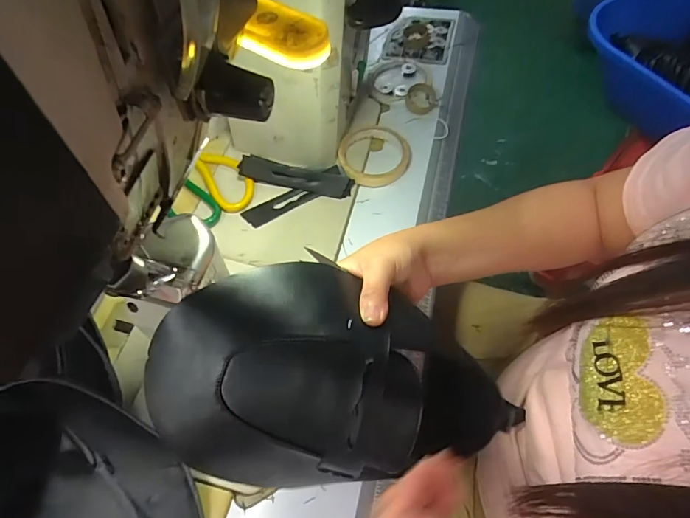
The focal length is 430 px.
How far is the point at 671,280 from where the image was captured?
0.251 metres

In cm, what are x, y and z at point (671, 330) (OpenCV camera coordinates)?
(18.5, 4.0, 24.2)

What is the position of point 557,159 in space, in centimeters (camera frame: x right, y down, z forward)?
(71.9, -33.7, 144.8)

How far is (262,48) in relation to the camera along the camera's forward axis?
23.6 centimetres

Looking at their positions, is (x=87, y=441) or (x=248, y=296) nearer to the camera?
(x=248, y=296)

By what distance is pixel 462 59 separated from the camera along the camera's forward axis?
65.9 centimetres

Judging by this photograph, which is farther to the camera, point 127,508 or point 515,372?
point 515,372

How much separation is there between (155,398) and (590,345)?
283mm

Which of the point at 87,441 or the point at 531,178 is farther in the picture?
the point at 531,178

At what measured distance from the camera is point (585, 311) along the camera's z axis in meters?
0.290

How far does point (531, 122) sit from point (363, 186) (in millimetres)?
1324

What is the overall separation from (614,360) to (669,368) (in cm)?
3.0

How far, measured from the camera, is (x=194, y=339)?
0.891 feet

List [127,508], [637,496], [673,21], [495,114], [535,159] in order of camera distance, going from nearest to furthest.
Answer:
[637,496]
[127,508]
[673,21]
[535,159]
[495,114]

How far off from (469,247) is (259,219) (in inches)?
9.79

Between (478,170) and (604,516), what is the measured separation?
4.516 feet

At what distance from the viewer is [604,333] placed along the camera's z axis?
27.6 centimetres

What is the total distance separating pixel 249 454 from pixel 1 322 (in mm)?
185

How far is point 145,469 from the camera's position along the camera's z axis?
358 mm

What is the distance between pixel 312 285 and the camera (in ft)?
1.003

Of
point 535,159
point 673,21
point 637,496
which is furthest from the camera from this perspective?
point 535,159

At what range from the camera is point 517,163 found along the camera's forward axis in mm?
1488

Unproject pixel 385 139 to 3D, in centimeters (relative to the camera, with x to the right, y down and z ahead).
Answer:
(5.4, -15.7, 56.6)
